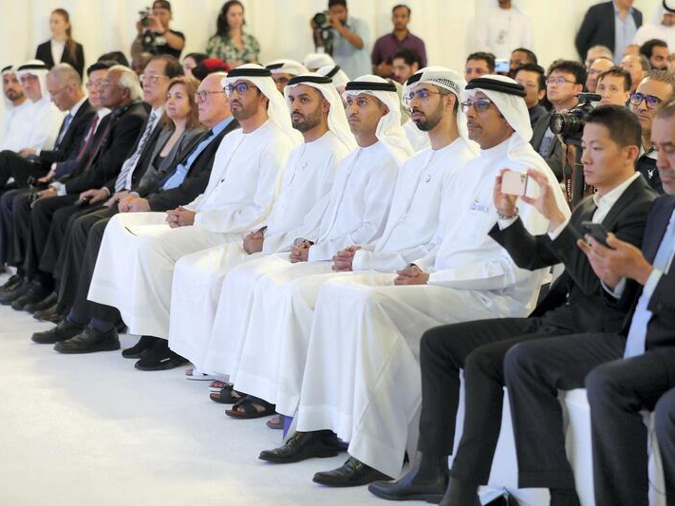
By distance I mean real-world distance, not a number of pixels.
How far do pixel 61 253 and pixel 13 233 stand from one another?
0.99 meters

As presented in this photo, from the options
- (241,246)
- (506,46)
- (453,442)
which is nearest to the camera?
(453,442)

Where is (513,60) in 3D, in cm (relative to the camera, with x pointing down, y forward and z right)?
(-140, 806, 128)

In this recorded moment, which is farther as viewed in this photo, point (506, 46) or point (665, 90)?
point (506, 46)

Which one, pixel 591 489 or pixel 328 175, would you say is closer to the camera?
pixel 591 489

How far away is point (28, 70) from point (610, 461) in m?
6.90

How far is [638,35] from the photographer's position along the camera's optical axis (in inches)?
387

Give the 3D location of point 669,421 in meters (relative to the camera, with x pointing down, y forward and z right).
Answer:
(0.43, 2.80, 0.84)

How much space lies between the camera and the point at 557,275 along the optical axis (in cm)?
414

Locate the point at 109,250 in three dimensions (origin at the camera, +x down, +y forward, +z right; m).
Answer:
(-0.02, 5.94, -1.22)

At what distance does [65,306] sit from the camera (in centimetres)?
643

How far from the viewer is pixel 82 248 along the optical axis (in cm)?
638

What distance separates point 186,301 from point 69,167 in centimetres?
258

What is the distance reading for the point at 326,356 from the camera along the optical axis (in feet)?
13.3

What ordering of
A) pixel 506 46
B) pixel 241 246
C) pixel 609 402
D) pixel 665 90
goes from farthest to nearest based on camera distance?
1. pixel 506 46
2. pixel 241 246
3. pixel 665 90
4. pixel 609 402

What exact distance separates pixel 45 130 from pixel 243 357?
4515mm

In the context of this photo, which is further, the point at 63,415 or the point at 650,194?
the point at 63,415

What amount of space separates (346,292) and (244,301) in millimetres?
927

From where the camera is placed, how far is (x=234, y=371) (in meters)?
4.80

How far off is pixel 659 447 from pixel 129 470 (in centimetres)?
195

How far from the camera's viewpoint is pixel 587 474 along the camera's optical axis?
3.18m

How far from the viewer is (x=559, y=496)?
3.21 metres

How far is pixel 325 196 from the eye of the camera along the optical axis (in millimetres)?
5145
